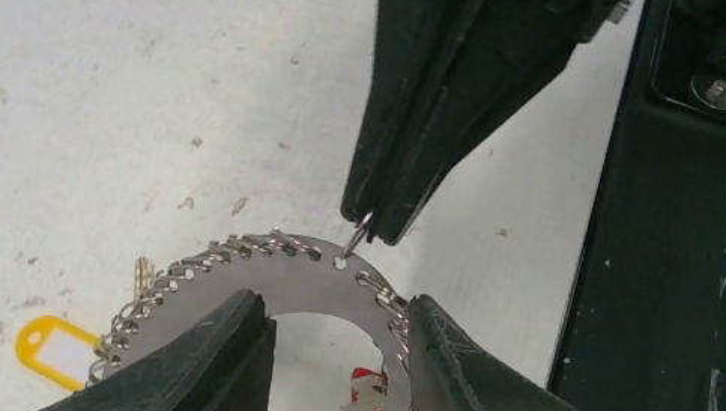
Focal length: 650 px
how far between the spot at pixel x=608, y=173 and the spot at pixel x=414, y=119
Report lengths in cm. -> 21.6 cm.
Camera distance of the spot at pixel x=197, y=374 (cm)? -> 9.2 cm.
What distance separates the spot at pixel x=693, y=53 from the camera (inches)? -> 15.4 in.
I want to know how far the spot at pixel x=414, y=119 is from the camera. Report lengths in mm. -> 157 mm.
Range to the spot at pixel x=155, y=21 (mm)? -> 372 mm.
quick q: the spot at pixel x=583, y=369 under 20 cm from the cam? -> No.
